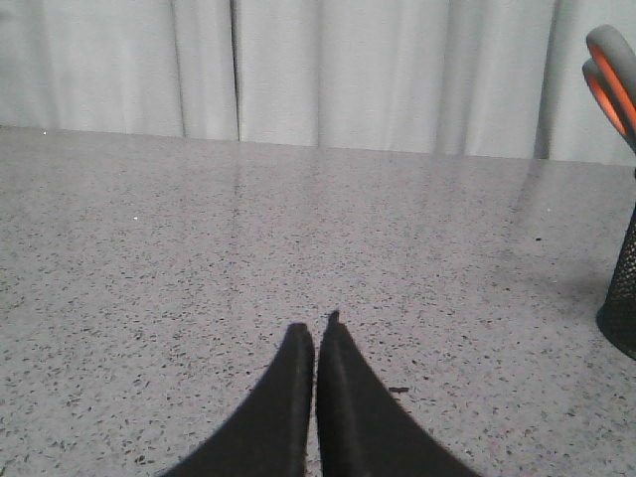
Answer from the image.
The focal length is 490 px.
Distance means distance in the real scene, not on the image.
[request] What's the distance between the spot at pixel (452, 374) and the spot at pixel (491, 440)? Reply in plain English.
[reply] The estimated distance from the spot at pixel (491, 440) to the spot at pixel (452, 374) is 1.6in.
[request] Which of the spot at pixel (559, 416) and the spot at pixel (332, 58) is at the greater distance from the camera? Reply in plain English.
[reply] In this photo, of the spot at pixel (559, 416) and the spot at pixel (332, 58), the more distant one is the spot at pixel (332, 58).
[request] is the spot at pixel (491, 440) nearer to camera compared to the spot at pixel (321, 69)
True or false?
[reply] true
